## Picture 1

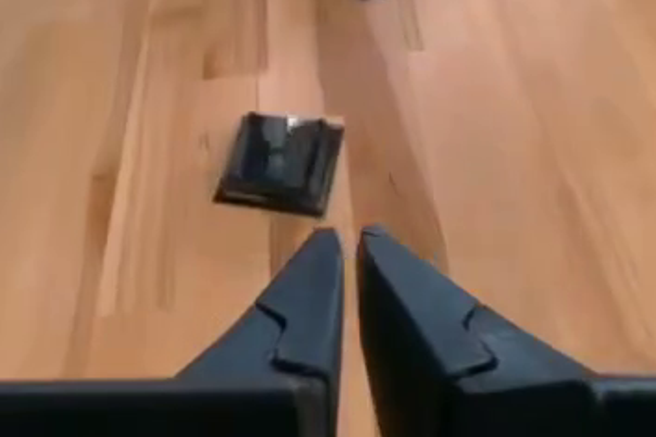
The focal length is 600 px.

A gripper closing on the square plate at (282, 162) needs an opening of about 62 mm.
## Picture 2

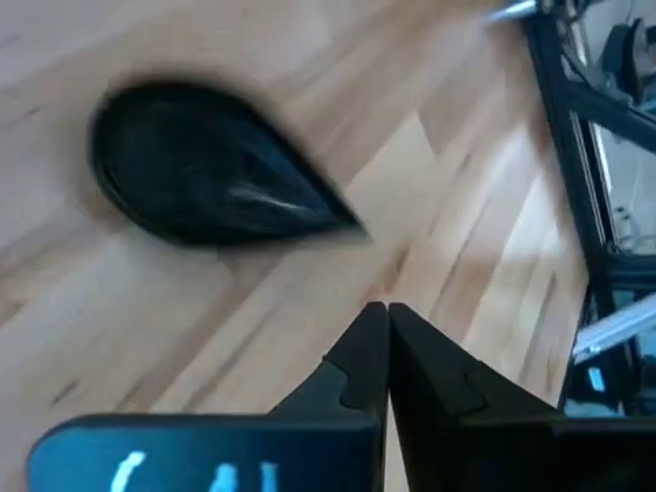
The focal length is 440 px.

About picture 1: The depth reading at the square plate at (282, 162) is 339 mm.
